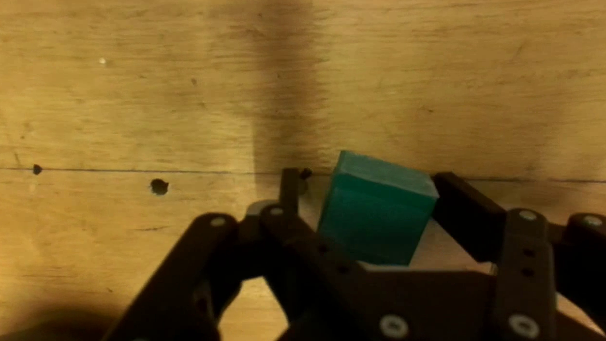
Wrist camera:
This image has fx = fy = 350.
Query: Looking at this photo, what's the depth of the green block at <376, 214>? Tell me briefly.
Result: About 14 cm from the camera.
